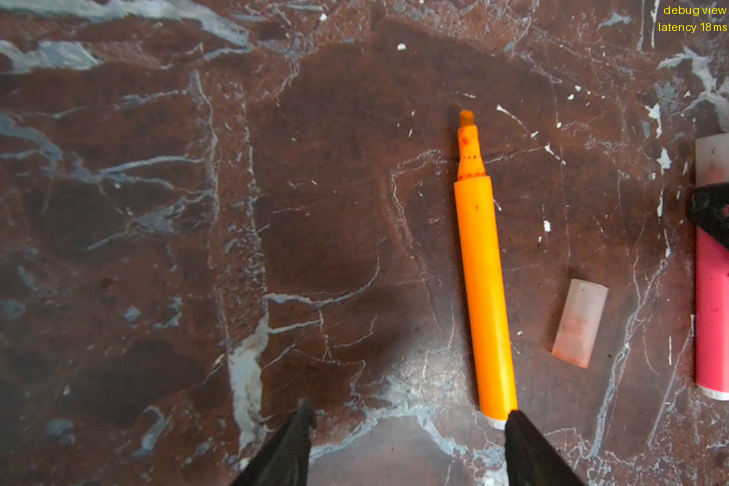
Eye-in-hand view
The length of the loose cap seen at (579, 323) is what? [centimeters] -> 3.5 centimeters
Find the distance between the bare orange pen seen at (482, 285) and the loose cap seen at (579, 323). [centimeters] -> 5.4 centimeters
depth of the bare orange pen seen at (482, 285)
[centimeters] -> 12.7 centimeters
